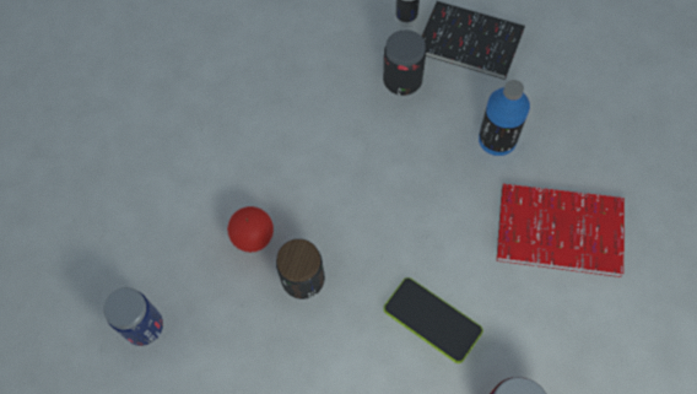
> Give the depth of the book at (561, 230) relative to the camera. Use metres.
1.30 metres.
> Distance of the bottle at (503, 119) from the lens? Use metres.
1.27 metres.
> Tell me if the spot at (250, 251) is nearer to the camera than 3 metres. Yes or no?
Yes.
> I'd like the distance from the camera to the spot at (619, 243). Use metres.
1.29 metres.
> How far does the book at (561, 230) sit from the bottle at (503, 119)? Use metres.
0.21 metres.
> Camera-to-spot at (49, 128) range? Use metres.
1.43 metres.
> i need the depth for the spot at (509, 242)
Use metres.
1.29 metres.
